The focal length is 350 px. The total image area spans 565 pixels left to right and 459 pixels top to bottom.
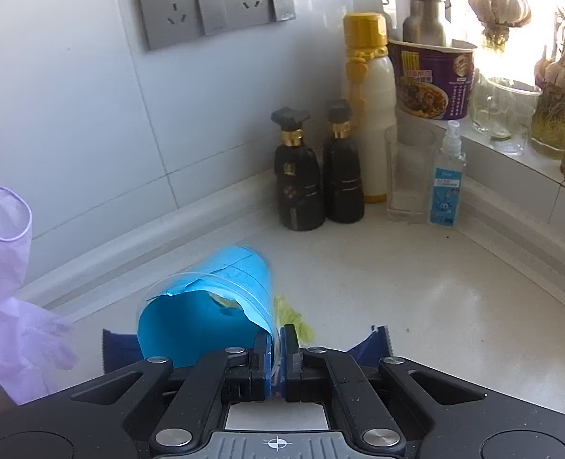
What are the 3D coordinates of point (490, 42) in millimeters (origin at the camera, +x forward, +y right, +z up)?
(335, 253, 235)

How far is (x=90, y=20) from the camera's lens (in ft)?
0.855

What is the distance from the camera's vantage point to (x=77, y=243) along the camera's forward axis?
0.358m

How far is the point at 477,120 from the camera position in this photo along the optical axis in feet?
1.332

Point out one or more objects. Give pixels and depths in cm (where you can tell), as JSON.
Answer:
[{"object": "yellow-green scrap", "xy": [294, 315], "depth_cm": 34.9}, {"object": "purple noodle bowl", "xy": [436, 78], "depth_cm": 40.1}, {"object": "yellow-capped white bottle", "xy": [369, 101], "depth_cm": 39.4}, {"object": "white counter", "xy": [419, 301], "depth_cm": 34.4}, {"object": "torn blue plastic cup", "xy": [210, 301]}, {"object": "clear spray bottle", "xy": [445, 177]}]

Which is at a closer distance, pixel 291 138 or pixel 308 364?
pixel 308 364

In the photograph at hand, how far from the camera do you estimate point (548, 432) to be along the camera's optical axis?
45 millimetres

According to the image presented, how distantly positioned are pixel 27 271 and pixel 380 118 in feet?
1.509

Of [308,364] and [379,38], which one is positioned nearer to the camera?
[308,364]

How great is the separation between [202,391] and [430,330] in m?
0.299

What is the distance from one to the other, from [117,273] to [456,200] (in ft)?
1.374

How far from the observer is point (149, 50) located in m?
0.311

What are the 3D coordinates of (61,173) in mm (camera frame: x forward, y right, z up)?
(316, -231, 62)

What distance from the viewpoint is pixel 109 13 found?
10.57 inches

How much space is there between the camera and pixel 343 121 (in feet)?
1.286

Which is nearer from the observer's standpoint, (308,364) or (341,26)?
(308,364)

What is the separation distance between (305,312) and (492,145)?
0.300 metres

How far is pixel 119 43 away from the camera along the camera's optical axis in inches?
11.42
